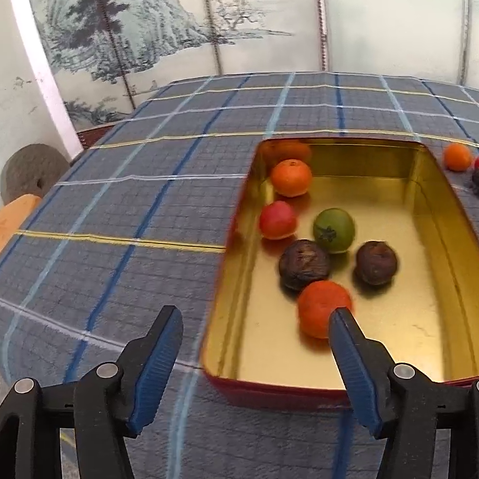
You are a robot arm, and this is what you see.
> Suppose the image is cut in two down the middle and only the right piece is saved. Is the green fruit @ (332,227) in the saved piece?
yes
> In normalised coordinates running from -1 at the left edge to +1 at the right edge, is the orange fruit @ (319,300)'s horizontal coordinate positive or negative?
positive
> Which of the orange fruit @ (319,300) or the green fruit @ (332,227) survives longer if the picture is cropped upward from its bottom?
the green fruit
